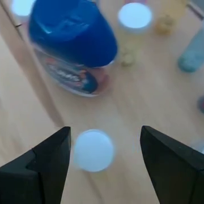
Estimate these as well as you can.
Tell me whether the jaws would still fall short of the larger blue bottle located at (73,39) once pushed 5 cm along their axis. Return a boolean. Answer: False
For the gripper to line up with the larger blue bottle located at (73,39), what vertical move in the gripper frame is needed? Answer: Up 5 cm
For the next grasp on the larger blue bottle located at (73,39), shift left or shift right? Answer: Left
